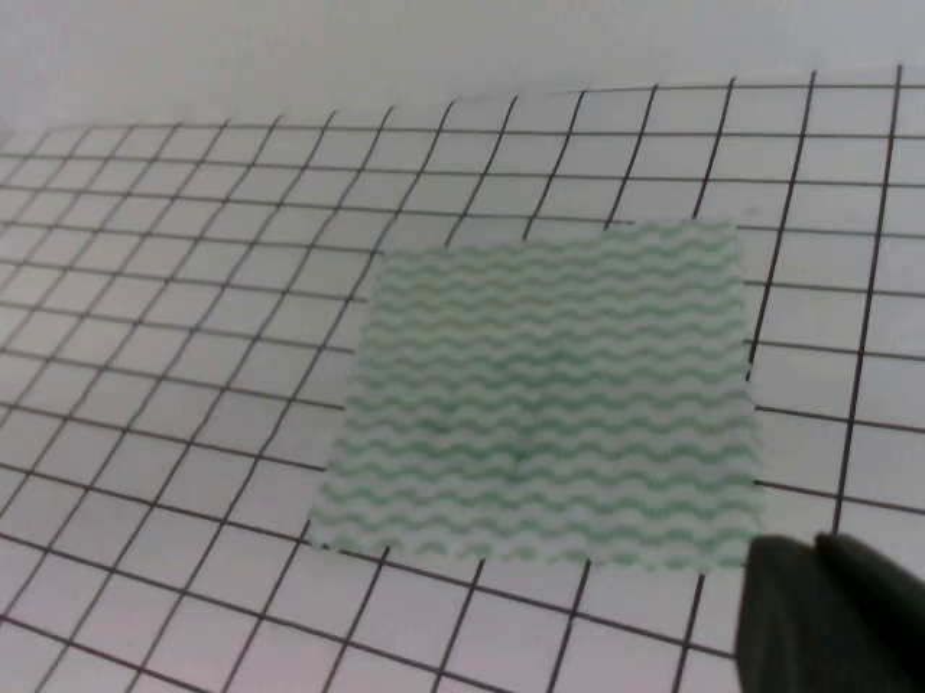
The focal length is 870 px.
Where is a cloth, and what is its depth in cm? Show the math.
Position in the image: (551, 407)
Edges: (350, 379), (748, 398)
Apparent span = √((748 − 350)² + (398 − 379)²) = 398 px
Physical span ≈ 21.2 cm
Depth = focal length × physical span / apparent span = 870 × 21.2 / 398 = 46.3 cm
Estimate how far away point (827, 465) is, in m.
0.393
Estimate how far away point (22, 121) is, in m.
0.758
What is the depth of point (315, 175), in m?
0.612
